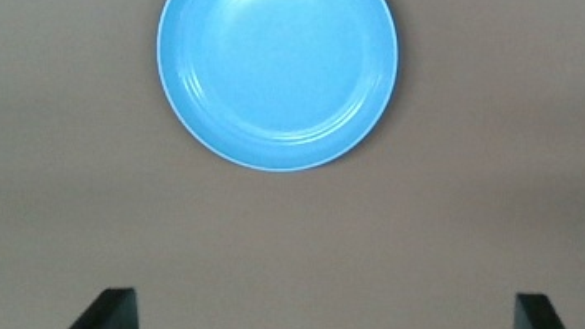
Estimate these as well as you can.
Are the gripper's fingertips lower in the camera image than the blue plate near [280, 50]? Yes.
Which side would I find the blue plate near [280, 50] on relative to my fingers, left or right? Left.
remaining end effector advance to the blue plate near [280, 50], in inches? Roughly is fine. ~15 in.
